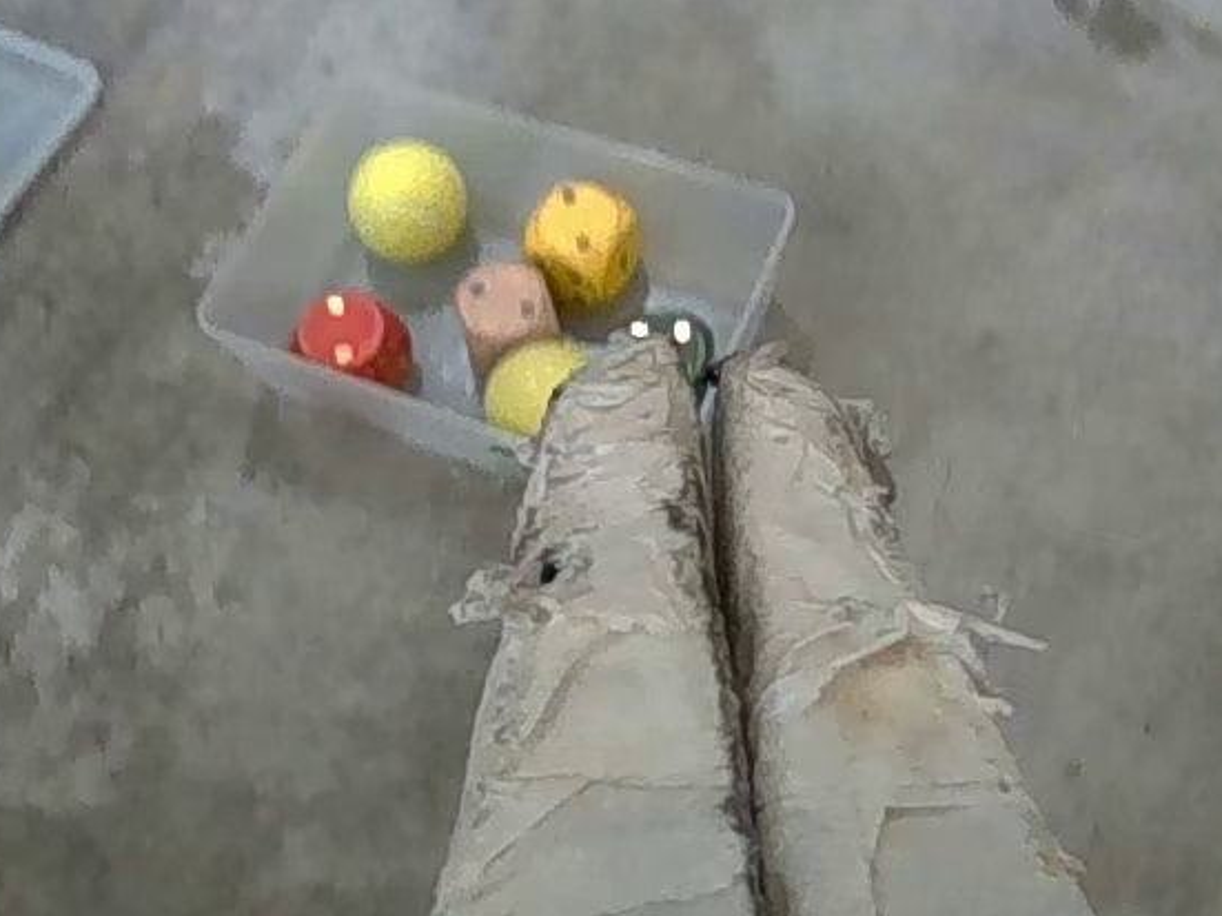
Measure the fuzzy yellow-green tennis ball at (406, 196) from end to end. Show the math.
Actual size: about 6.7 cm
Edges: (406, 140), (406, 262)
Size in pixels = 262 - 140 = 122 px
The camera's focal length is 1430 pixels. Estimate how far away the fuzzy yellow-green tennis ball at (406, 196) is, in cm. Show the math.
Depth = focal length * actual size / size in pixels = 1430 * 6.7 / 122 = 78.5 cm
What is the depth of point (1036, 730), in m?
0.679
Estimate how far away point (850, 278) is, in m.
0.792
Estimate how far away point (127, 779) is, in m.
0.724
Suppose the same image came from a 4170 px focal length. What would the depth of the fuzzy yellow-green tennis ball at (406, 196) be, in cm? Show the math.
Depth = focal length * actual size / size in pixels = 4170 * 6.7 / 122 = 229.0 cm
